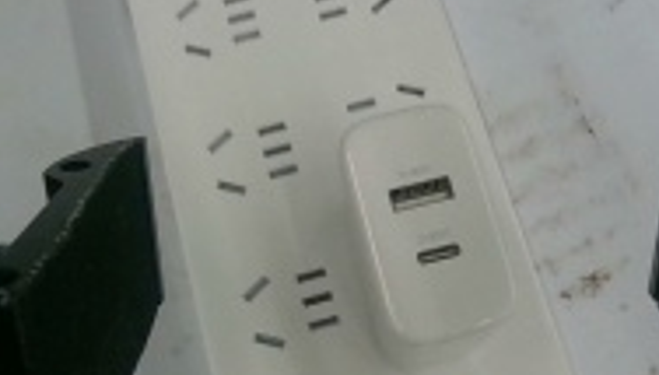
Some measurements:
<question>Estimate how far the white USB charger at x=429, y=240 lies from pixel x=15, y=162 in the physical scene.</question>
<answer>Around 15.2 cm</answer>
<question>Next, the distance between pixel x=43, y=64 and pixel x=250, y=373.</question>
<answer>Around 13.1 cm</answer>
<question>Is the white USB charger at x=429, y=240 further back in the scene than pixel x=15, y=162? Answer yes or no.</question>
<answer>No</answer>
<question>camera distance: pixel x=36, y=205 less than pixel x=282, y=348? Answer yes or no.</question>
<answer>No</answer>
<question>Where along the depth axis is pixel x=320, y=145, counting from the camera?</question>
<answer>Around 20.8 cm</answer>
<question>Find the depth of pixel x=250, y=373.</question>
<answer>Around 18.9 cm</answer>
